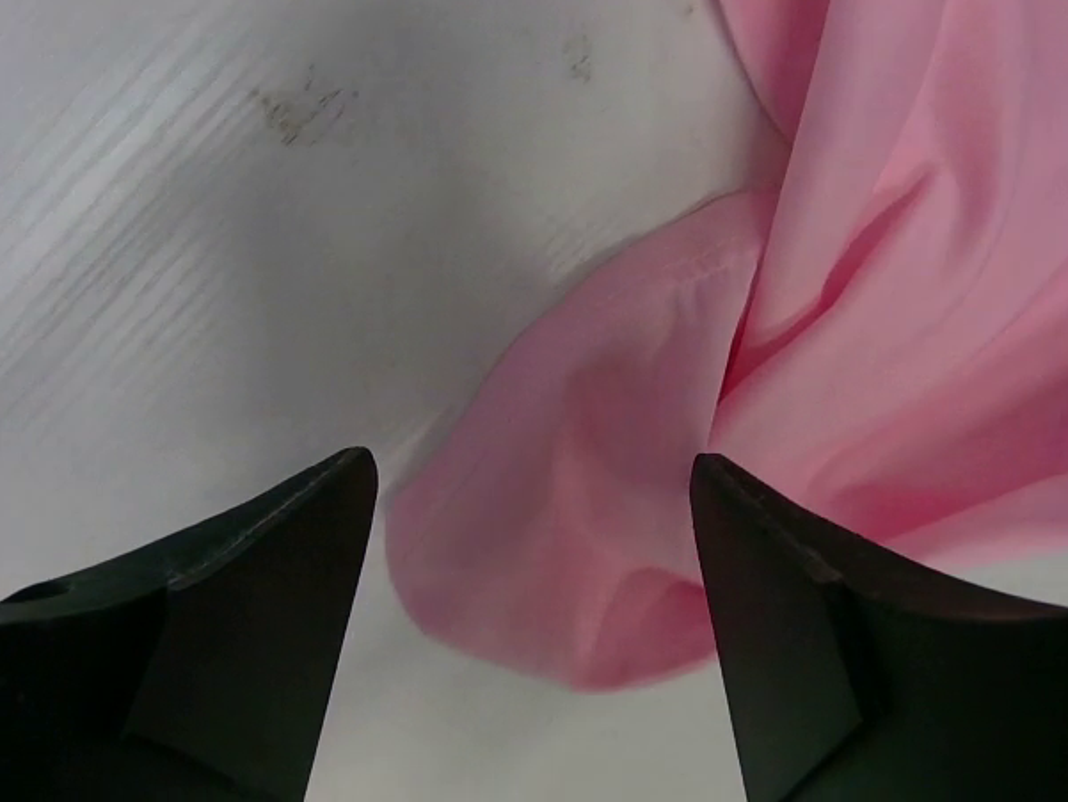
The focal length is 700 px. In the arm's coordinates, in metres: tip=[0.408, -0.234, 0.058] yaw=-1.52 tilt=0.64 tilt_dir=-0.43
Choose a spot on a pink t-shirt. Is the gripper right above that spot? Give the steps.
Pink t-shirt: pixel (583, 484)
Going straight down, the gripper lands at: (504, 425)
Error right in the image ≈ 0.019 m
Error up in the image ≈ -0.017 m
Image right, in the arm's axes = (cos(yaw), sin(yaw)) = (cos(-1.52), sin(-1.52)) = (0.051, -0.999)
Image up, in the arm's axes = (-sin(yaw), cos(yaw)) = (0.999, 0.051)
Move = error right · image right + error up · image up = 0.019 · (0.051, -0.999) + (-0.017) · (0.999, 0.051) = (-0.016, -0.020) m
Goal = tip + move = (0.408, -0.234) + (-0.016, -0.020) = (0.392, -0.254) m
Distance to move = √((-0.016)² + (-0.020)²) = 0.026 m
Lined up (within 0.02 m)? 0.026 ≥ 0.02, so no
